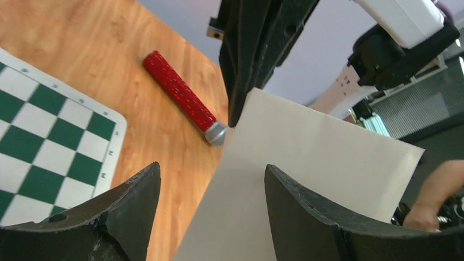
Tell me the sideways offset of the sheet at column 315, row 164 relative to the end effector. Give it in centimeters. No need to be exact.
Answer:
Roughly 6cm to the right.
